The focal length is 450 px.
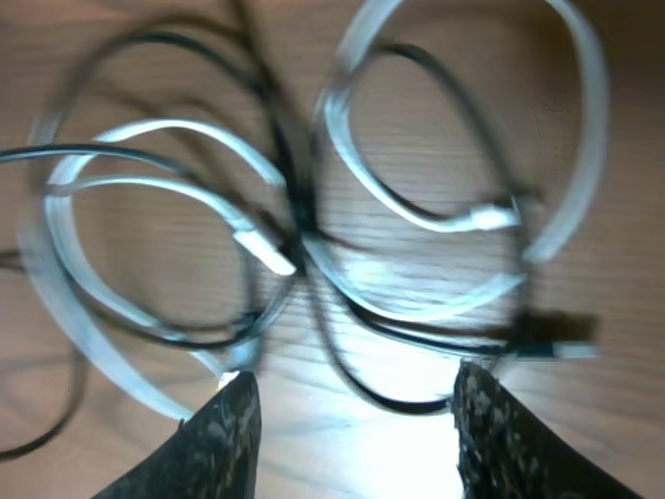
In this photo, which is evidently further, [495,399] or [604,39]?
[604,39]

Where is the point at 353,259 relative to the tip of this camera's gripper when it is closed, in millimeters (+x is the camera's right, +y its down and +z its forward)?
(7, -30, 105)

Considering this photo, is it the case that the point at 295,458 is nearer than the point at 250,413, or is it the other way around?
the point at 250,413

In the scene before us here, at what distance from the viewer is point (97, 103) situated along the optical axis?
8.64 inches

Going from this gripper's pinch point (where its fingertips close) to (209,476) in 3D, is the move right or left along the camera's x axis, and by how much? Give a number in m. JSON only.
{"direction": "left", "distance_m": 0.023}

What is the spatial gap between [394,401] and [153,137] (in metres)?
0.171

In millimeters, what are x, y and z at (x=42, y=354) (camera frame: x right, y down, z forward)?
(-187, 68, 294)

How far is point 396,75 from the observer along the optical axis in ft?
0.559

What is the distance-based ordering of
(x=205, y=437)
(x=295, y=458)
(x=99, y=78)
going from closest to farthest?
(x=205, y=437) → (x=99, y=78) → (x=295, y=458)

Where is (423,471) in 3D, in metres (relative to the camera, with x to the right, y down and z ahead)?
(0.046, 0.112, 0.223)

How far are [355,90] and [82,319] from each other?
0.212m

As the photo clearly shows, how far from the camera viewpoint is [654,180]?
6.00 inches

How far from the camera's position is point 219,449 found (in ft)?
0.259

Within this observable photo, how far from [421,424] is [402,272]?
78 millimetres

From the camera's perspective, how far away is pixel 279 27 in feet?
0.589

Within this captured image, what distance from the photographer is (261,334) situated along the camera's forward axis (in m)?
0.231

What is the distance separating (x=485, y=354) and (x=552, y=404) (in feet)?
0.115

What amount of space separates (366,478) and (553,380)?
0.112 m

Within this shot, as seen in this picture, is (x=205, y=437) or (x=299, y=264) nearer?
(x=205, y=437)

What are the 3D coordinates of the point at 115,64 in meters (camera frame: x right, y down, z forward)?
(-0.100, -0.086, 0.210)

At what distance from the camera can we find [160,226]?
9.07 inches

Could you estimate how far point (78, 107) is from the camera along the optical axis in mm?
224

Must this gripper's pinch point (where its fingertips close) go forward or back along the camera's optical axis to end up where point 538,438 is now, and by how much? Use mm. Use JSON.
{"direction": "back", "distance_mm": 29}

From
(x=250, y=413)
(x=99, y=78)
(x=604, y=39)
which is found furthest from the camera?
(x=99, y=78)

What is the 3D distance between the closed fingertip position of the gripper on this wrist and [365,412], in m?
0.138

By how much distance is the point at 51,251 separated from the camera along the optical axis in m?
0.262

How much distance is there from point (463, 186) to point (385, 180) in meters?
0.031
